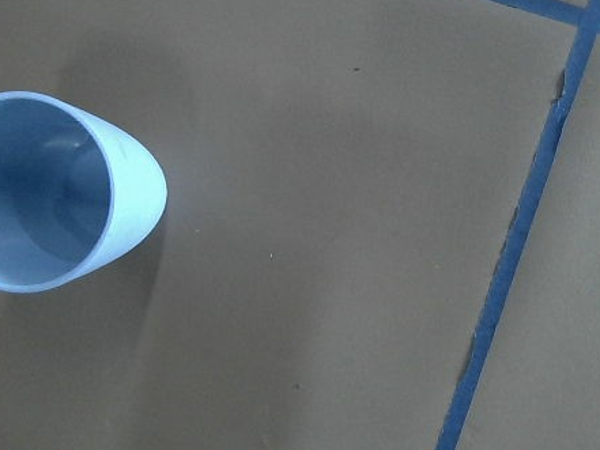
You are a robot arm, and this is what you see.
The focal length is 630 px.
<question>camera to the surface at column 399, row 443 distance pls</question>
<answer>About 346 mm</answer>
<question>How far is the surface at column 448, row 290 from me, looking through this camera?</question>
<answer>About 338 mm</answer>
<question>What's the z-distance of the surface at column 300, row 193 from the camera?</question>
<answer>About 343 mm</answer>
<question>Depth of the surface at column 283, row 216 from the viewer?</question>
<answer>About 345 mm</answer>
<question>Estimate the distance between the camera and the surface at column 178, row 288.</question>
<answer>About 353 mm</answer>
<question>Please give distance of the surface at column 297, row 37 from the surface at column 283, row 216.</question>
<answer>About 98 mm</answer>
